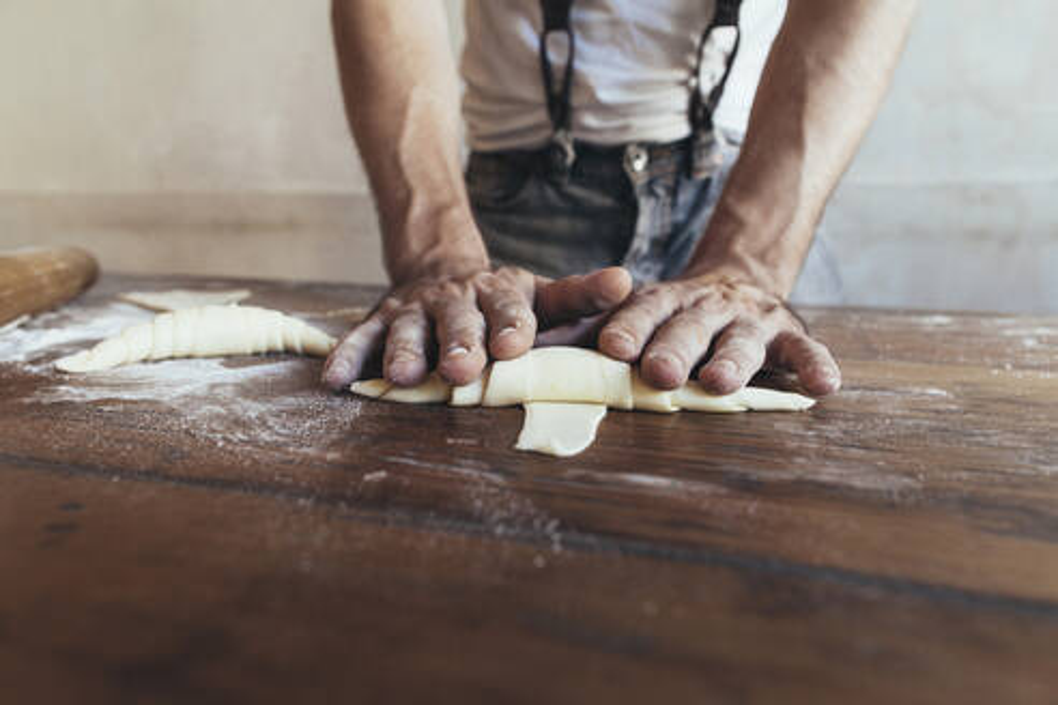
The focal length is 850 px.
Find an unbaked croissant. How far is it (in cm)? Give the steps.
Pixel: (203, 338)
Opposite edges: (56, 362), (330, 336)
Size in pixels = sqrt((330 - 56)^2 + (362 - 336)^2) = 275 px
Physical size ≈ 18.3 cm
Depth = focal length * physical size / size in pixels = 850 * 18.3 / 275 = 56.6 cm
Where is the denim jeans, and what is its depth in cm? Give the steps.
Pixel: (609, 211)
Opposite edges: (467, 185), (824, 241)
Size in pixels = sqrt((824 - 467)^2 + (241 - 185)^2) = 361 px
Physical size ≈ 35.4 cm
Depth = focal length * physical size / size in pixels = 850 * 35.4 / 361 = 83.4 cm
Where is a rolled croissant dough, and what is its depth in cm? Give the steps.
Pixel: (575, 394)
Opposite edges: (355, 390), (811, 403)
Size in pixels = sqrt((811 - 355)^2 + (403 - 390)^2) = 456 px
Physical size ≈ 25.2 cm
Depth = focal length * physical size / size in pixels = 850 * 25.2 / 456 = 47.0 cm
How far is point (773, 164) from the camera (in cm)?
64.9
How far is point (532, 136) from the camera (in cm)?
82.8
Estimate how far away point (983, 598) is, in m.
0.298
